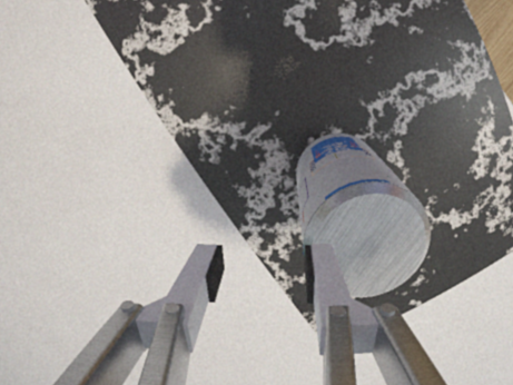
What depth does the camera see point [13, 88] at?
26.9 cm
How far is point [383, 146] from me, looking through this camera?
26.4 cm
What is the distance between the camera and the can at pixel [360, 213]?
15.5 cm
I'd like the distance from the camera to point [452, 72].
23.7 cm
Point [383, 83] — depth?
24.7 cm
